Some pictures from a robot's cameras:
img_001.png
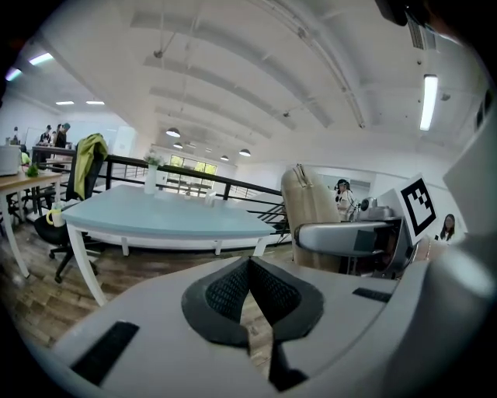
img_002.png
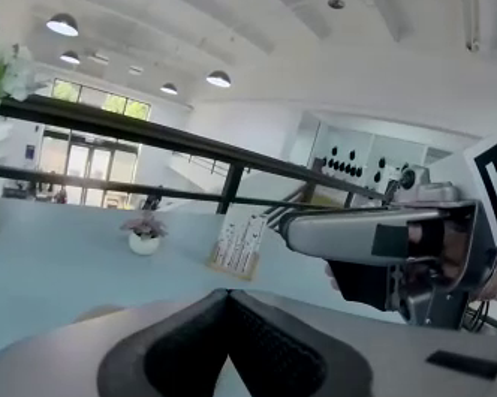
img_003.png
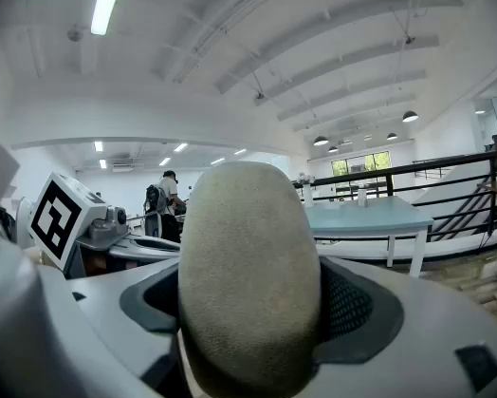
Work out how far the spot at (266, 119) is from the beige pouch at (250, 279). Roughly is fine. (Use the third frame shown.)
5.2 meters
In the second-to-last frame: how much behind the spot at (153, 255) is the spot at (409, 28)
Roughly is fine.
2.1 meters
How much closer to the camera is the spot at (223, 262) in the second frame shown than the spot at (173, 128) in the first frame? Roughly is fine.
2.9 meters
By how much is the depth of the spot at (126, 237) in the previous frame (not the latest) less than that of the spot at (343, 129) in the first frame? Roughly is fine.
2.4 meters
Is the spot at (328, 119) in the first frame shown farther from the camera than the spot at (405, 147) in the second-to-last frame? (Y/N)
N
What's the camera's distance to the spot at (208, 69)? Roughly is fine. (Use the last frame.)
2.2 meters
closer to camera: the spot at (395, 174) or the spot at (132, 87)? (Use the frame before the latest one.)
The spot at (395, 174)
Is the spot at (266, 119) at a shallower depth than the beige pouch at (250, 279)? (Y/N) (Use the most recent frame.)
N
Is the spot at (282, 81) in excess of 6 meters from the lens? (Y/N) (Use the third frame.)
N
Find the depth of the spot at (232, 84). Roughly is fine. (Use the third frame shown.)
2.8 meters
